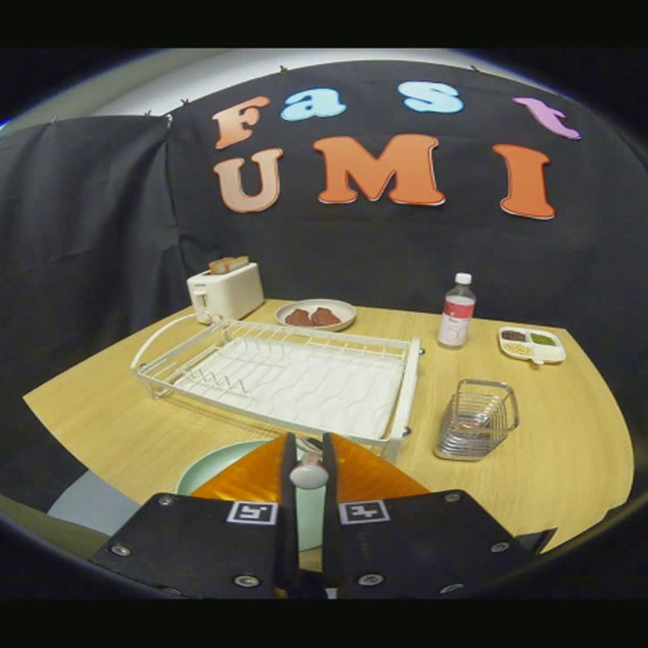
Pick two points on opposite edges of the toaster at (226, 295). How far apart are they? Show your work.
Actual span ≈ 13.1 cm
Edges: (222, 274), (231, 319)
Span in the image = sqrt((231 - 222)^2 + (319 - 274)^2) = 46 px
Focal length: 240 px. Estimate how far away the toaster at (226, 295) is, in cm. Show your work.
Depth = focal length * actual span / span in the image = 240 * 13.1 / 46 = 68.3 cm
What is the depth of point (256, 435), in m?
0.348
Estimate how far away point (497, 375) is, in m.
0.384
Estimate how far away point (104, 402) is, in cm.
41.9
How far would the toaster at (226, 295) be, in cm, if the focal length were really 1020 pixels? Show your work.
Depth = focal length * actual span / span in the image = 1020 * 13.1 / 46 = 290.5 cm
